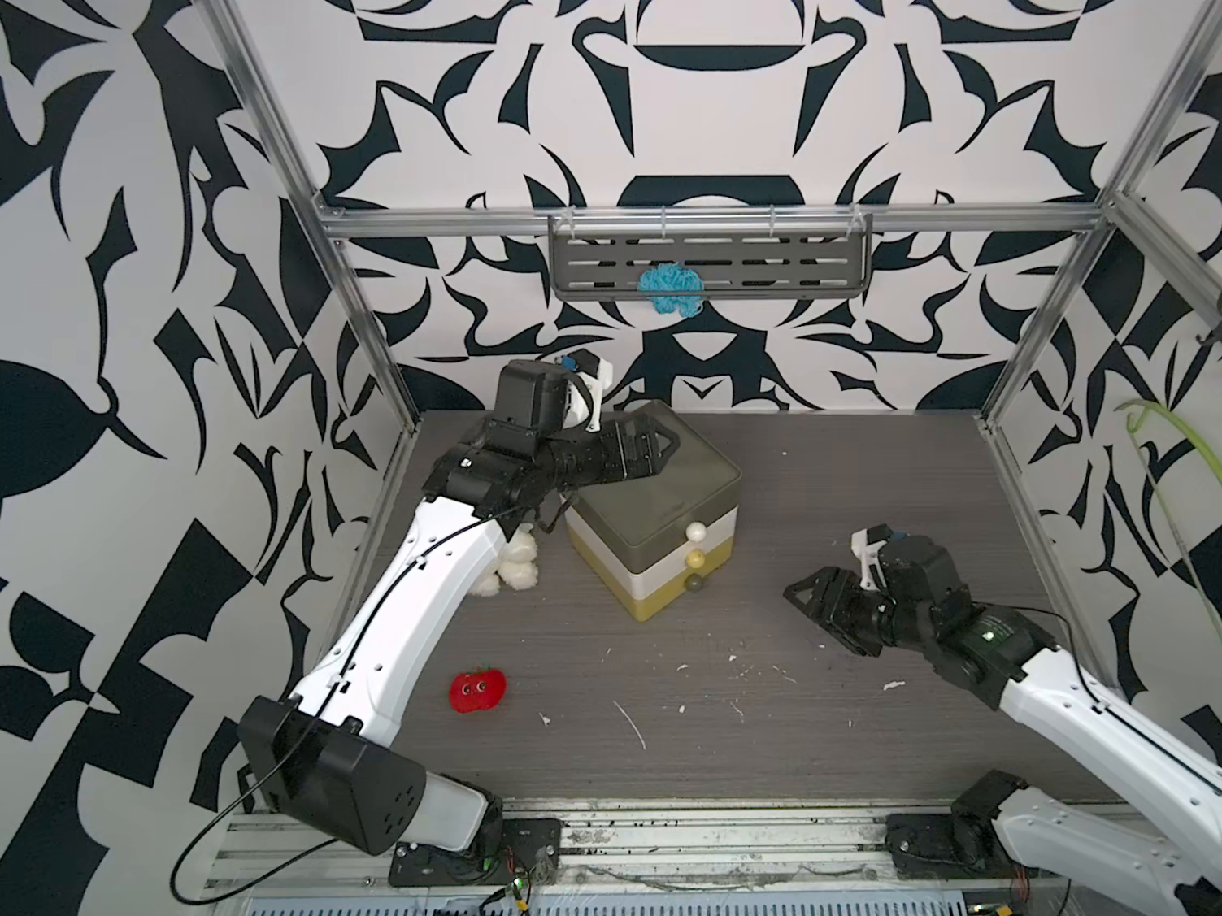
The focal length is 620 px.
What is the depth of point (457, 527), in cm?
48.3
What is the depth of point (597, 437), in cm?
65.2
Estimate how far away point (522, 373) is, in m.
0.541
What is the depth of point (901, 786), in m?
0.807
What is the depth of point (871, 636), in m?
0.671
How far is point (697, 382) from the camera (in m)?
1.221
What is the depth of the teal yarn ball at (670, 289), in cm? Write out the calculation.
Real size ≈ 9.7 cm
Edges: (638, 289), (702, 289)
Size in the image = 702 − 638 = 64 px
Depth = focal length × real size / size in the image = 620 × 9.7 / 64 = 94.0 cm
